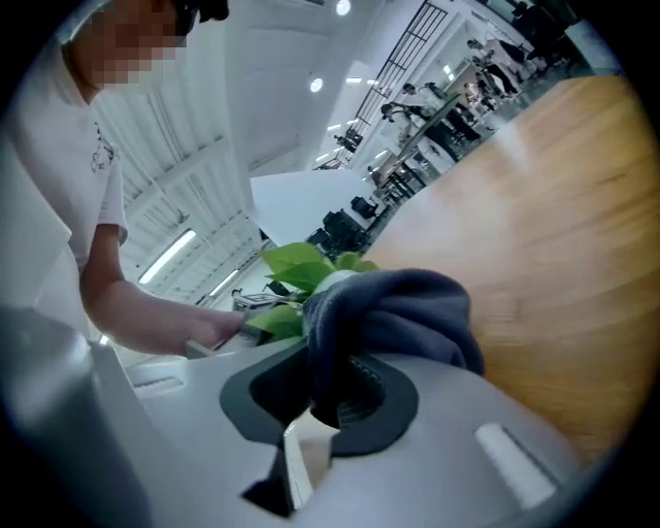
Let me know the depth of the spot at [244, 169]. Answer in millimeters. 2134 millimeters.
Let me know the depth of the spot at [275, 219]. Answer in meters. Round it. 3.49 meters.
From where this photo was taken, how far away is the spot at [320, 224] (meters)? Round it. 4.01 meters.
